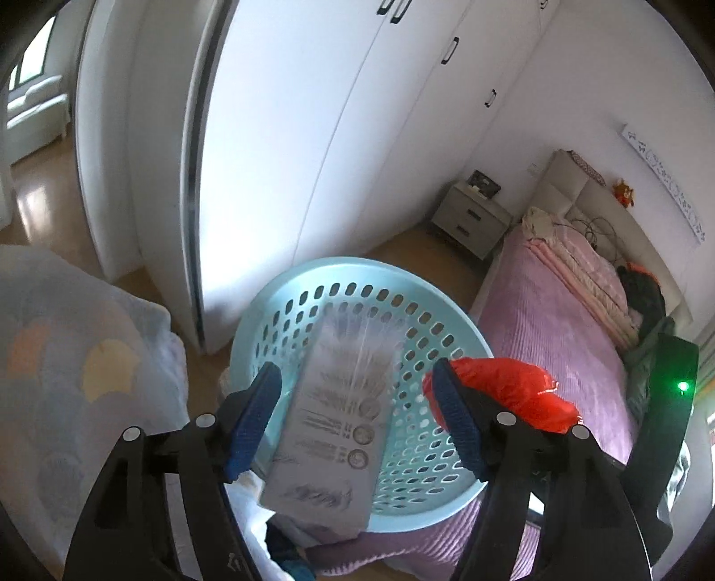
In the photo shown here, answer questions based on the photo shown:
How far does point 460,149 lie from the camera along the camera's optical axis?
1.50 metres

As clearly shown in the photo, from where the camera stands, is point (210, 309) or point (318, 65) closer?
point (318, 65)

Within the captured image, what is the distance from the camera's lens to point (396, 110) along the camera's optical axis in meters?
0.71

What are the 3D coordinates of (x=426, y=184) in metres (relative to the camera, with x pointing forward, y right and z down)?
(1.477, 0.395, -0.641)

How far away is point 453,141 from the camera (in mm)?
1306

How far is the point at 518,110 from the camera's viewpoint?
1430 millimetres

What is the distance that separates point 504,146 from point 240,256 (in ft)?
6.66

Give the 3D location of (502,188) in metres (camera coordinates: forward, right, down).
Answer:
(1.844, 1.141, -0.843)

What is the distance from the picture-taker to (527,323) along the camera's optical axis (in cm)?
72.0

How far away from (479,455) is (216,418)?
0.259 ft

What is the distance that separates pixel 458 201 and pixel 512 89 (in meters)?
1.05

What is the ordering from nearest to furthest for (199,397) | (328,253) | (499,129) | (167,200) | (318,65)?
(318,65) < (167,200) < (199,397) < (328,253) < (499,129)

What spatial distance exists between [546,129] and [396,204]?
139.1 cm

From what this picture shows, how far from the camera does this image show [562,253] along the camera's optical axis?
3.783 feet

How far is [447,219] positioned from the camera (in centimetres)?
186.1

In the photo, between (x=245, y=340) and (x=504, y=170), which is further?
(x=504, y=170)

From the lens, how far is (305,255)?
93.8 cm
